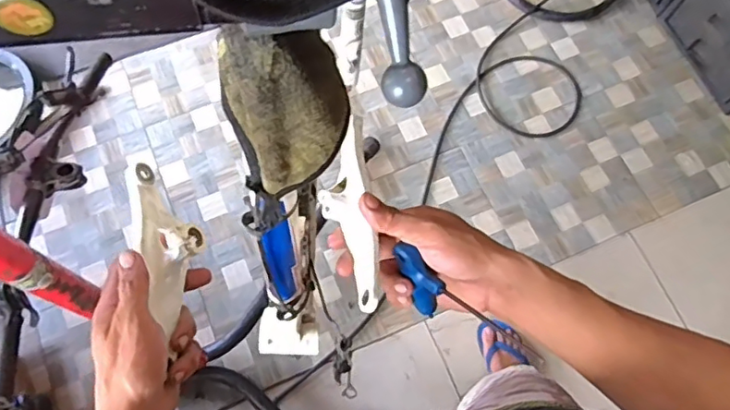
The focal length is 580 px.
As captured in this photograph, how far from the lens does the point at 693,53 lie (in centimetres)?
170.2

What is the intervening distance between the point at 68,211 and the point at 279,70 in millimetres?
1446

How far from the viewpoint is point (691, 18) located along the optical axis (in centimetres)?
163.2

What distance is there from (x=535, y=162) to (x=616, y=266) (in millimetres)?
342

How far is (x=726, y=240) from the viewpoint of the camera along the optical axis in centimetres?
149.0

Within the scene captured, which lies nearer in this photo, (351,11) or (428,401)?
(351,11)

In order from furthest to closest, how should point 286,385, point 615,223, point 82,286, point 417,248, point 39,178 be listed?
point 615,223
point 286,385
point 39,178
point 82,286
point 417,248

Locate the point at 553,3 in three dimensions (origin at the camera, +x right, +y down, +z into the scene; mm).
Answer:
(579, -619, 1766)

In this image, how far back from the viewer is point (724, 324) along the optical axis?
1434mm

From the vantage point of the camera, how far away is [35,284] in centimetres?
54.7

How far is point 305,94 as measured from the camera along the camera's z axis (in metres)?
0.301

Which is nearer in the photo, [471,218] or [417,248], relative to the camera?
[417,248]

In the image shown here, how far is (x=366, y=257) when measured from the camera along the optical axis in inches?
18.55

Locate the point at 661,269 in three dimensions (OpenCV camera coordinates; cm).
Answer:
(76.3, 16.5, 148.4)

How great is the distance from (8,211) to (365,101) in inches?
38.65

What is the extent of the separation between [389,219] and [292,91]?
0.615 feet

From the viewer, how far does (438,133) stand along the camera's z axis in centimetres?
163.3

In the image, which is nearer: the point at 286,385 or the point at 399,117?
the point at 286,385

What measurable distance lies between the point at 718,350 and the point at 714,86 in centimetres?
151.5

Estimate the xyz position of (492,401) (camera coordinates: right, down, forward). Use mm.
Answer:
(157, 241, 707)

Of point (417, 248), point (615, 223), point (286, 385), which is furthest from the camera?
point (615, 223)

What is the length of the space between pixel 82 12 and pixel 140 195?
26.5cm

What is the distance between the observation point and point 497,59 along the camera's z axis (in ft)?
5.453
